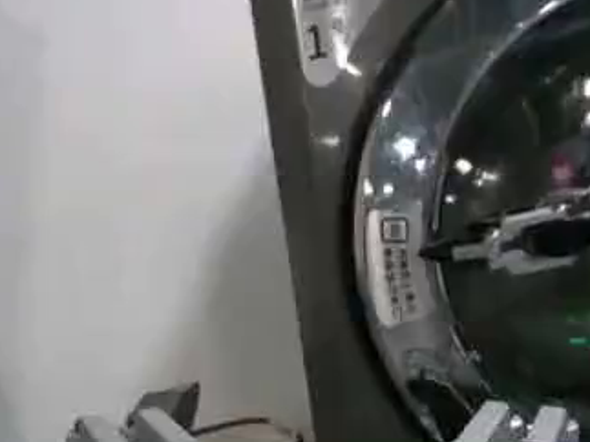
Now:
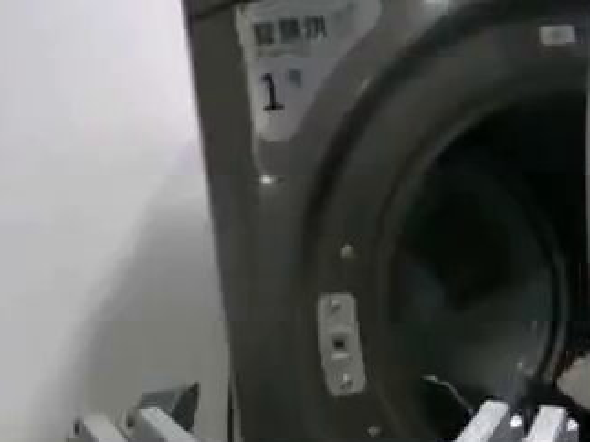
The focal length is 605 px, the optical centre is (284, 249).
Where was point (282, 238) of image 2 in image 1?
[329, 171]
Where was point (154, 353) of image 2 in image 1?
[273, 276]
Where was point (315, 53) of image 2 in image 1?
[356, 2]
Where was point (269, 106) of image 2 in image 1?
[314, 55]
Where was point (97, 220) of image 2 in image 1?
[220, 157]
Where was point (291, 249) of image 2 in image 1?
[337, 181]
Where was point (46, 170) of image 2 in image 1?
[175, 114]
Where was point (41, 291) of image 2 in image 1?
[175, 221]
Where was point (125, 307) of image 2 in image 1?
[246, 235]
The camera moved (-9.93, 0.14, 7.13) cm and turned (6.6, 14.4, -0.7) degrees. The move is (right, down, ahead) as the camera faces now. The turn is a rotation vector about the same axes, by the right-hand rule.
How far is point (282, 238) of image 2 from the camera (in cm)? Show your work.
In image 1: (329, 171)
Lens distortion: small
Without the rotation = (329, 171) rotated by (-6.6, -14.4, 0.7) degrees = (176, 241)
Disparity in x = 176 - 282 = -106 px
Pixels from centre = 176 - 284 = -108 px
Depth = (focal length × move right - pixels from centre × move ahead) / disparity = (605 × (-9.93) - (-108) × 7.13) / (-106) = (-6007.65 - (-770.04)) / (-106) = -5237.61 / (-106) = 49.4 cm
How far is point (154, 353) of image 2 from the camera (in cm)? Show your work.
In image 1: (273, 276)
Lens distortion: small
Without the rotation = (273, 276) rotated by (-6.6, -14.4, 0.7) degrees = (115, 348)
Disparity in x = 115 - 154 = -39 px
Pixels from centre = 115 - 284 = -169 px
Depth = (focal length × move right - pixels from centre × move ahead) / disparity = (605 × (-9.93) - (-169) × 7.13) / (-39) = (-6007.65 - (-1204.97)) / (-39) = -4802.68 / (-39) = 123.1 cm
